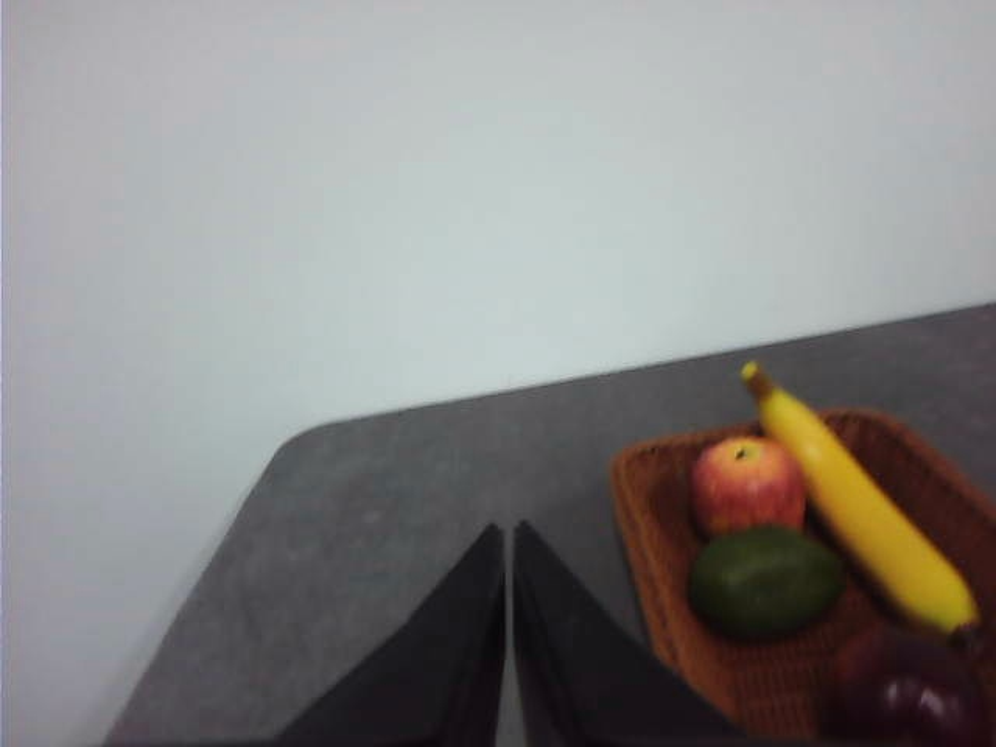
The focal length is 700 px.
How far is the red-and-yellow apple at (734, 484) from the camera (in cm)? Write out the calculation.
True size: about 6.4 cm
Endpoints: (691, 487), (802, 480)
Size in pixels = sqrt((802 - 691)^2 + (487 - 480)^2) = 111 px
Depth = focal length * true size / size in pixels = 700 * 6.4 / 111 = 40.4 cm
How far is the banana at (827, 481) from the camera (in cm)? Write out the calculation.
True size: about 17.6 cm
Endpoints: (755, 400), (962, 631)
Size in pixels = sqrt((962 - 755)^2 + (631 - 400)^2) = 310 px
Depth = focal length * true size / size in pixels = 700 * 17.6 / 310 = 39.7 cm
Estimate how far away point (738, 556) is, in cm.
37.4
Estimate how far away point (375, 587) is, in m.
0.509
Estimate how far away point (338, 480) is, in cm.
67.4
